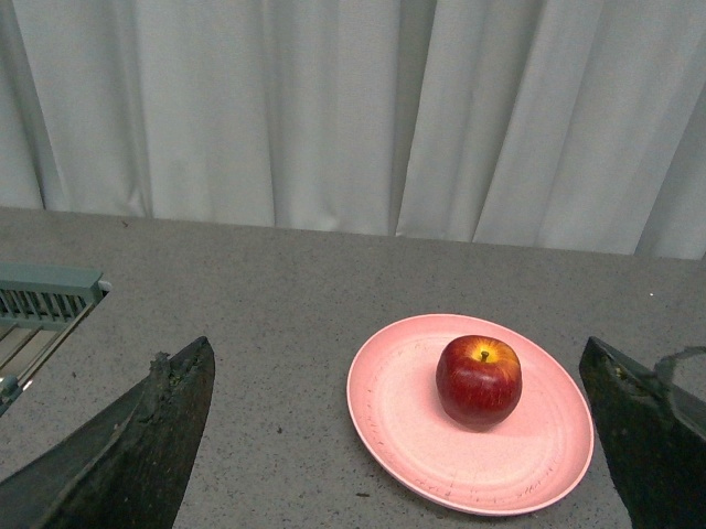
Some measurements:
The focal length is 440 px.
Identify whether the end effector should move up or down in the wrist image to point at the plate at column 519, row 467. Answer in a sentence. Answer: Go down to aim at the plate at column 519, row 467.
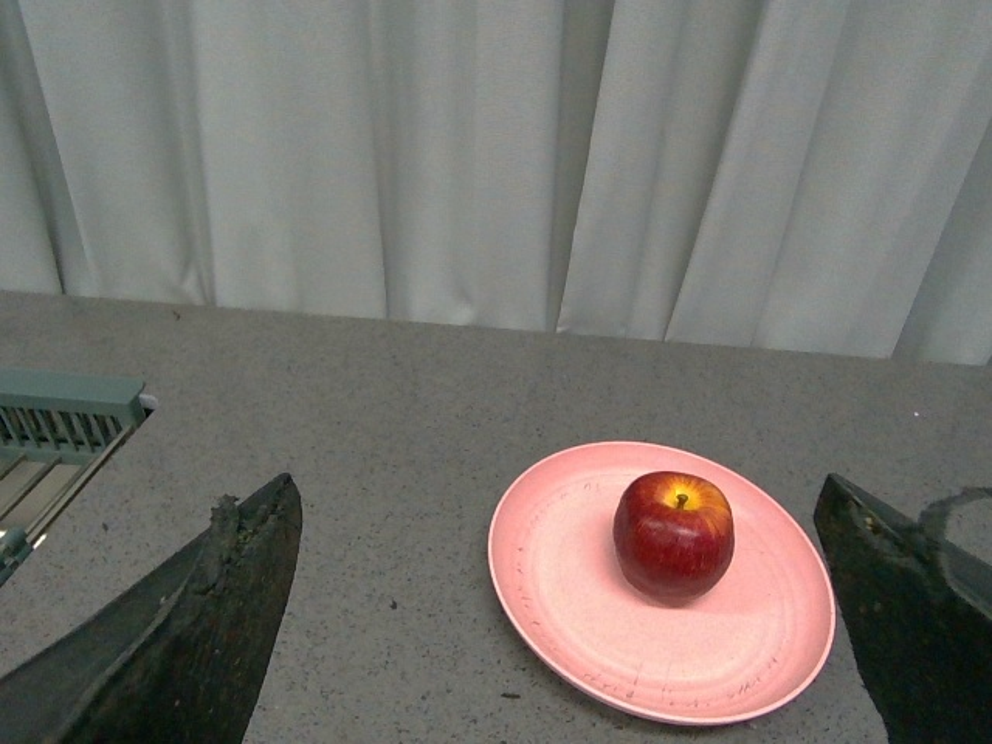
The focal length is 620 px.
Identify whether the end effector should move up or down in the wrist image to point at the apple at column 673, row 520. Answer in a sentence. Answer: Go down to aim at the apple at column 673, row 520.
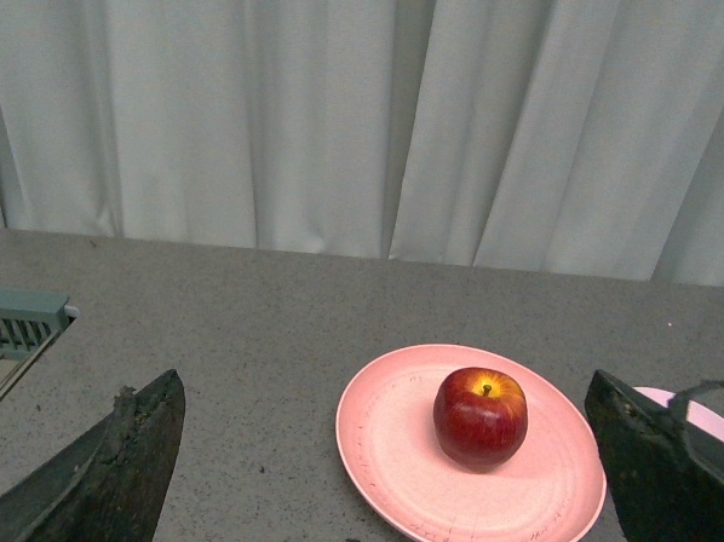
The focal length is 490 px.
Identify whether the end effector should move up or down in the wrist image to point at the plate at column 518, row 513. Answer in a sentence. Answer: Go down to aim at the plate at column 518, row 513.
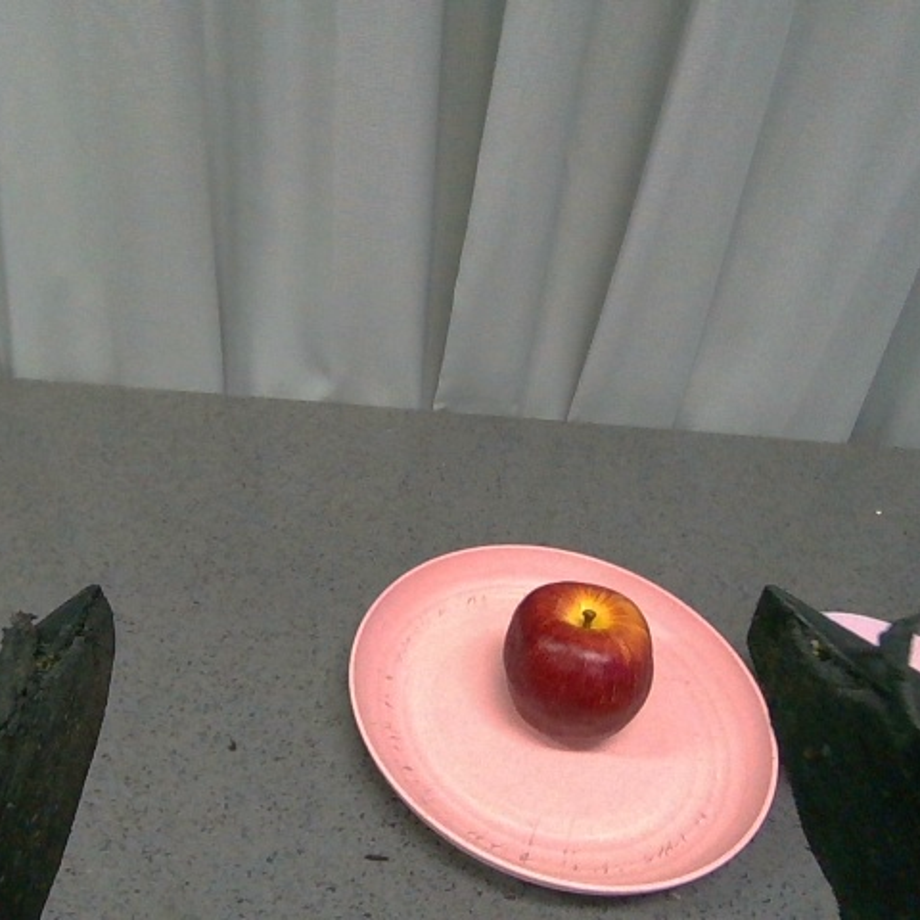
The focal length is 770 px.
Identify whether the end effector should move up or down in the wrist image to point at the apple at column 577, row 643. Answer in a sentence. Answer: Go down to aim at the apple at column 577, row 643.
